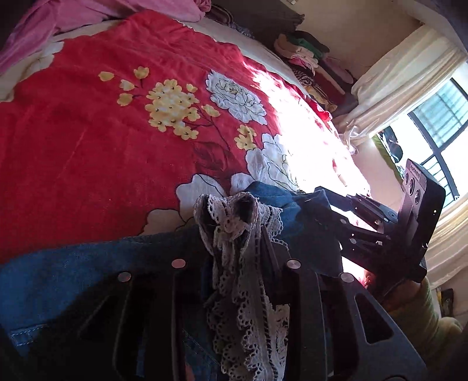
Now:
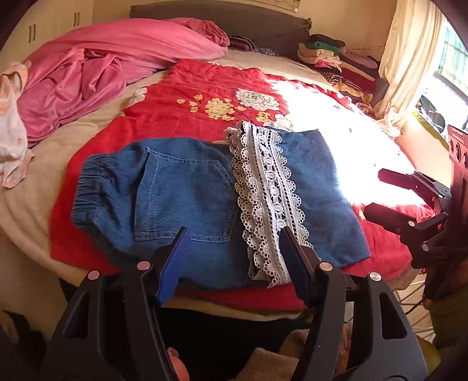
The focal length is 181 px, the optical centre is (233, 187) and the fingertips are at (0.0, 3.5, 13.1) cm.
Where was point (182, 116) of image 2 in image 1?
[97, 115]
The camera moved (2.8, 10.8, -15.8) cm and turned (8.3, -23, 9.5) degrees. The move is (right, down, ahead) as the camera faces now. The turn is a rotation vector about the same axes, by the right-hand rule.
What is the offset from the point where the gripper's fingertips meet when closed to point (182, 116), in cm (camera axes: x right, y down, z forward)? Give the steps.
Match in image 1: (97, 115)
Lens distortion: large, but it has little effect on this depth
Corrected for the turn = (97, 115) rotated by (-8.3, 23, -9.5) degrees = (185, 167)
Disparity in y = 167 - 116 = 51 px
Pixels from centre = 167 - 187 = -20 px
Depth = (focal length · move down - pixels from centre · move ahead) / disparity = (181 · 10.8 - (-20) · (-15.8)) / 51 = (1954.8 - 316) / 51 = 1638.8 / 51 = 32.1 cm
Right of the camera ≈ -9.7 cm
Down from the camera ≈ -13.5 cm
Offset = (right, down, depth) - fingertips = (-9.7, -13.5, 32.1) - (0.0, 3.5, 13.1) = (-9.7, -17.0, 19.0) cm
Would closing now pinch that exact spot? no
